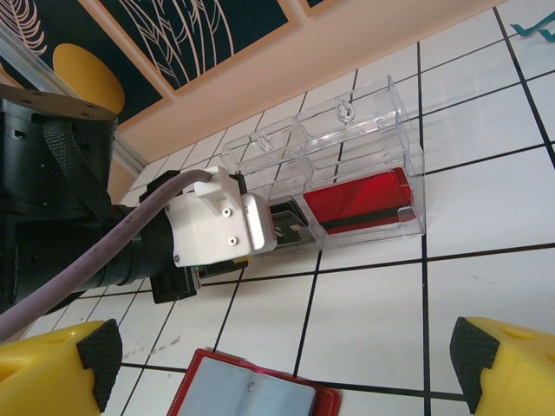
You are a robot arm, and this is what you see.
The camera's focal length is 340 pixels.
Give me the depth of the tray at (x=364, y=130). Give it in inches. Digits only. 17.3
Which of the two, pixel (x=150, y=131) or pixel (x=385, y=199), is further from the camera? pixel (x=150, y=131)
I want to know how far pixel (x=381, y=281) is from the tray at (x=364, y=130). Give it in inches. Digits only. 8.9
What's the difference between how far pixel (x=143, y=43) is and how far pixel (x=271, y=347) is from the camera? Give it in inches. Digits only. 15.2
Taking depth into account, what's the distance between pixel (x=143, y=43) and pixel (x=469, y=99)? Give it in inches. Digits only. 24.2
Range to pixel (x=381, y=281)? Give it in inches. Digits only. 11.1
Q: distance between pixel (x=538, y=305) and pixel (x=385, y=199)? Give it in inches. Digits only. 5.0
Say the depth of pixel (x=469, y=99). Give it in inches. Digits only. 14.4
